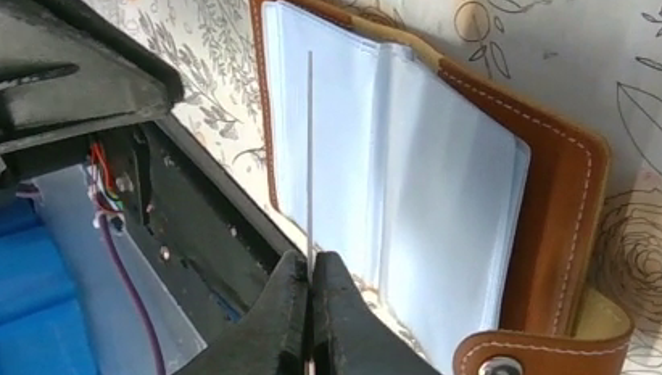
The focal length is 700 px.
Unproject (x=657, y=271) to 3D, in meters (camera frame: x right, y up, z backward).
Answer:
(0.077, -0.020, -0.166)

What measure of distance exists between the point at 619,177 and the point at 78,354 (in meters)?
0.779

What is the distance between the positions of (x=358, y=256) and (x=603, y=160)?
0.420 feet

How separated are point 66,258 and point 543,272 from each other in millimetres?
730

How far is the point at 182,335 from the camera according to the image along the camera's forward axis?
0.498 metres

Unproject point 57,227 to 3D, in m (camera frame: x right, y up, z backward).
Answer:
(-0.316, -0.046, -0.794)

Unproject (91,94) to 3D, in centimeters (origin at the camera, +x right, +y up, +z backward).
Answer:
(-8.8, 3.4, -25.1)

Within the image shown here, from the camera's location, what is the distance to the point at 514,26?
7.00 inches

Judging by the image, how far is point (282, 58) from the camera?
0.255m

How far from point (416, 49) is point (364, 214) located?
0.072m

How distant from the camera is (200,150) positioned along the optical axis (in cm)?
37.4

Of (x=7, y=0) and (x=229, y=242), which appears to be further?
(x=229, y=242)

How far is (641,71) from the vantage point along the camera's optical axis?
0.504ft

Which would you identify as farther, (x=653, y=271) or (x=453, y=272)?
(x=453, y=272)

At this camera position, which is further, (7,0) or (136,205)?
(136,205)

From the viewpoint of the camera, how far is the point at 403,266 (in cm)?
23.1

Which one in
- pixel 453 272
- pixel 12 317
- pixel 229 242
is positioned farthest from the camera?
pixel 12 317

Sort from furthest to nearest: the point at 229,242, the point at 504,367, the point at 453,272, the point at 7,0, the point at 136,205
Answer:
the point at 136,205
the point at 229,242
the point at 7,0
the point at 453,272
the point at 504,367

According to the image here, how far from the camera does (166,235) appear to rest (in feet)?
1.477

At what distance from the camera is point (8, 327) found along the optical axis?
28.92 inches

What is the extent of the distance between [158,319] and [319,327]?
0.465 metres

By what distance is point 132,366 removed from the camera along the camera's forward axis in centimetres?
68.6

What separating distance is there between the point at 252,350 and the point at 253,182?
9.53 inches
